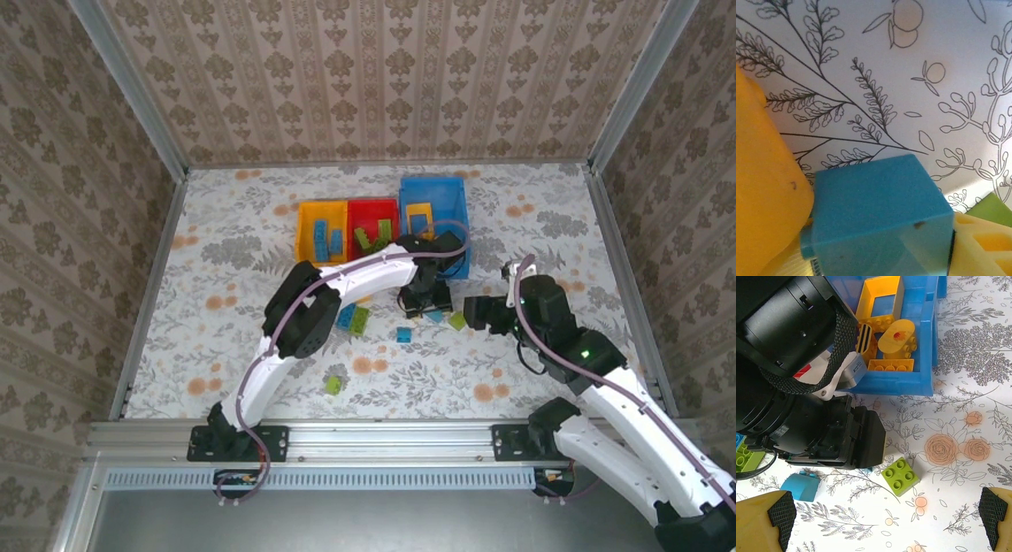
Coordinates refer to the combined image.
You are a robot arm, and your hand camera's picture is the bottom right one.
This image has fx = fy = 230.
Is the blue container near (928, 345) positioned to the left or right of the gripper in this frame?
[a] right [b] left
[a]

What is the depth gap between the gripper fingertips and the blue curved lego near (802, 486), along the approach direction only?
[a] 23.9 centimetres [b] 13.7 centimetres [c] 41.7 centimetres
[b]

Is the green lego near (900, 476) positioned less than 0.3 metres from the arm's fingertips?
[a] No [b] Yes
[b]

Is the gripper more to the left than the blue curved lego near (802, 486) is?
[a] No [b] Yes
[a]

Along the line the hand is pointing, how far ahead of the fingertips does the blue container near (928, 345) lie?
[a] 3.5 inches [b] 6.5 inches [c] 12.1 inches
[b]

